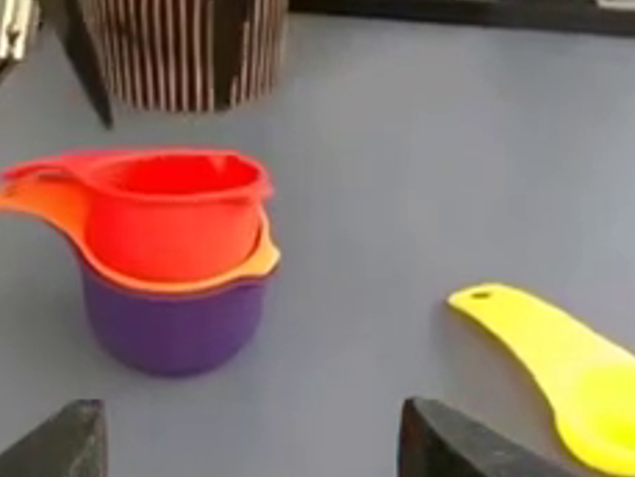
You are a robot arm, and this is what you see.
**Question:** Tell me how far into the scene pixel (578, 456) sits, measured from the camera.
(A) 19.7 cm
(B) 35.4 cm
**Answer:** (B) 35.4 cm

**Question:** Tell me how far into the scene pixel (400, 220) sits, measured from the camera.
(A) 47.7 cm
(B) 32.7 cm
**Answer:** (A) 47.7 cm

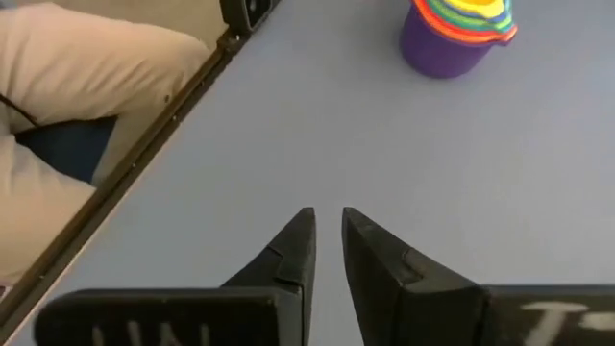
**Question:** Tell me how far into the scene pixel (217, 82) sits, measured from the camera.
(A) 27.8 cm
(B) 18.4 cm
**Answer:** (A) 27.8 cm

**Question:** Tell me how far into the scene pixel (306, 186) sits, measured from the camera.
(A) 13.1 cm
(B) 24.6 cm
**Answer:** (B) 24.6 cm

